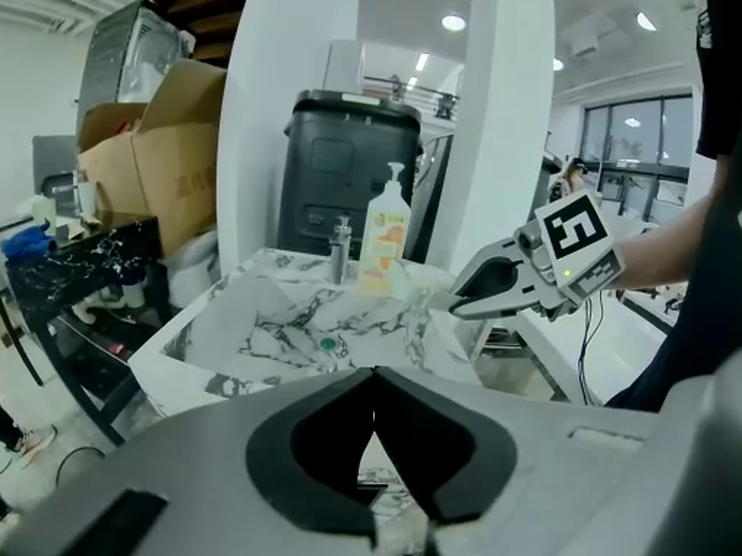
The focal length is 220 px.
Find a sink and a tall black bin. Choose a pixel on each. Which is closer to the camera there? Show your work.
Sink: at (272, 327), depth ≈ 53.5 cm
Tall black bin: at (346, 171), depth ≈ 80.9 cm
Depths: 53.5 < 80.9
Closer to the camera: sink
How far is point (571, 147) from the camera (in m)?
4.478
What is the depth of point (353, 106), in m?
0.703
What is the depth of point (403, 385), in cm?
8.2
